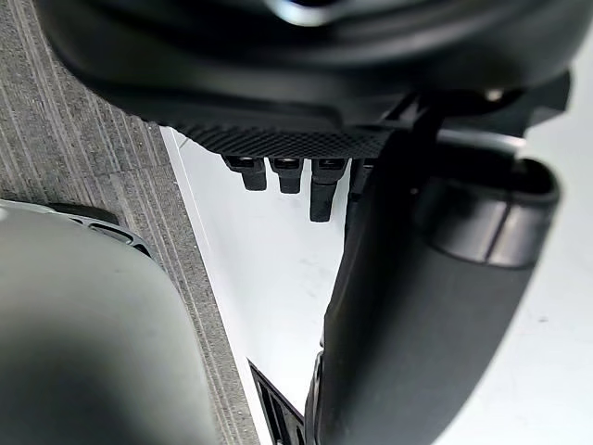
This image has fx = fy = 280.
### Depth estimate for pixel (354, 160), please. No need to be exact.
12 centimetres

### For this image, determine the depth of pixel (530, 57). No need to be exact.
4 centimetres

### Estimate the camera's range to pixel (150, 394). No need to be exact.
13 centimetres

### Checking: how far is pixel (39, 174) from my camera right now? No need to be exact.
49 centimetres

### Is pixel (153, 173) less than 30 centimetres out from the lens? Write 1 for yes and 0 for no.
0

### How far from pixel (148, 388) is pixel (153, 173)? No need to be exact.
58 centimetres

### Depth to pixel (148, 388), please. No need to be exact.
13 centimetres

